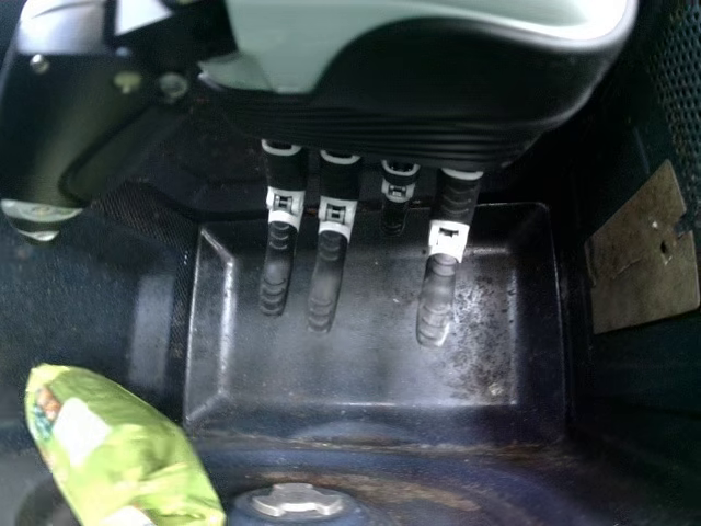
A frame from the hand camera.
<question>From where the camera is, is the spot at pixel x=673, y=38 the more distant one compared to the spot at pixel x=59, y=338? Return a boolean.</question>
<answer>false</answer>
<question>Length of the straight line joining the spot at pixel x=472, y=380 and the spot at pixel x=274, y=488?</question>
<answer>approximately 18.2 centimetres</answer>
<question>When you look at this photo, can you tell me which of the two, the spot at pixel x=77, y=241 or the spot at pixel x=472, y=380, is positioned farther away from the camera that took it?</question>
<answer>the spot at pixel x=472, y=380</answer>
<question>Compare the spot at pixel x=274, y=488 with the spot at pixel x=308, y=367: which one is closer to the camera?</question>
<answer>the spot at pixel x=274, y=488</answer>
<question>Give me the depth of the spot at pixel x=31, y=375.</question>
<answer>approximately 17.1 centimetres</answer>
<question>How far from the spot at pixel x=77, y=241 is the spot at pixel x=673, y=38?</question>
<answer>approximately 32.2 centimetres</answer>
